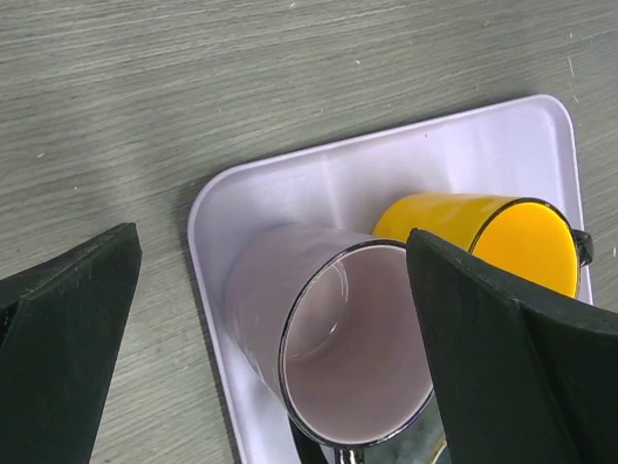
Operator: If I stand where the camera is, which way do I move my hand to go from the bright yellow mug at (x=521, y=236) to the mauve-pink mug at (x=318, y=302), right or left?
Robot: Left
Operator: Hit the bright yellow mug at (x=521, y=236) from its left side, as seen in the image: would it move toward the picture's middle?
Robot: No
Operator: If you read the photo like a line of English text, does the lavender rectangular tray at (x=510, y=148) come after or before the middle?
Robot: After
